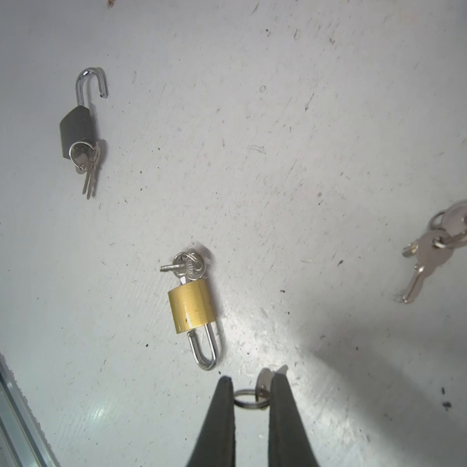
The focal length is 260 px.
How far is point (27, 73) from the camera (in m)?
0.27
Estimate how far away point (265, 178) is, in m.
0.14
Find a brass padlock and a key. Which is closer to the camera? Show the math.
Brass padlock: pixel (193, 313), depth: about 14.6 cm
Key: pixel (432, 257), depth: about 10.6 cm
Comparison: 10.6 < 14.6
Closer: key
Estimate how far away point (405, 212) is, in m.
0.11
